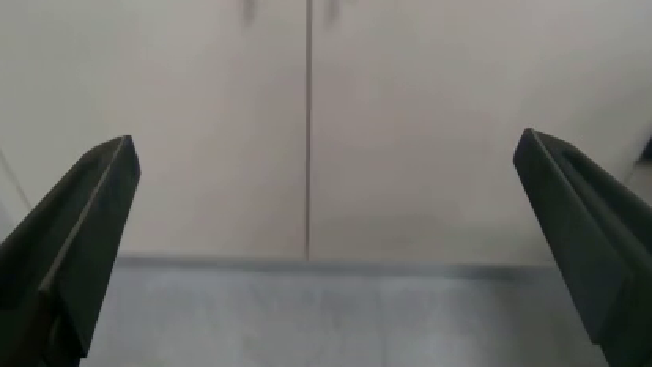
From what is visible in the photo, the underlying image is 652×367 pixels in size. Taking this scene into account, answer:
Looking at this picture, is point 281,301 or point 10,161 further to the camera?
point 281,301

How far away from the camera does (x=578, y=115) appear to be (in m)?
0.606

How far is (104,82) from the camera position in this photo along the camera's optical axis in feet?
1.858

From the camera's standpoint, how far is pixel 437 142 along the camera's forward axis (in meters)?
0.634

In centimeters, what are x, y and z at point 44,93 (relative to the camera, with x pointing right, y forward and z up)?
(-33.6, 57.6, 10.7)

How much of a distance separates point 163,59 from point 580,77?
458 millimetres

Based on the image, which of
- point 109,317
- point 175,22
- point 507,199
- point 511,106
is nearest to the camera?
point 175,22

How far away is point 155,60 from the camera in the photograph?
1.795 feet

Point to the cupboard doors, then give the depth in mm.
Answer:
[309, 25], 520 mm

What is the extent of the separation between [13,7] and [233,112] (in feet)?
0.844

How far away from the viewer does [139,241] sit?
2.526 feet

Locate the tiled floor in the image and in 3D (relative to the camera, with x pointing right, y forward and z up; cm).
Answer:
[309, 341], at (-3.0, 82.6, -25.5)

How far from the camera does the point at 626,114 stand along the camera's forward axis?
1.982 feet

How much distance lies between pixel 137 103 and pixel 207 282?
403 mm

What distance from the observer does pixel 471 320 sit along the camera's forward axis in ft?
2.835

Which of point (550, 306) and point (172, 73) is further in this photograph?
point (550, 306)

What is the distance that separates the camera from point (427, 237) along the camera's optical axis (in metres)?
0.765

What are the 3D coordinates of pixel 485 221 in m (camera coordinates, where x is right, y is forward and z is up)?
(0.223, 0.738, -0.054)

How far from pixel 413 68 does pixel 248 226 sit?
13.41 inches
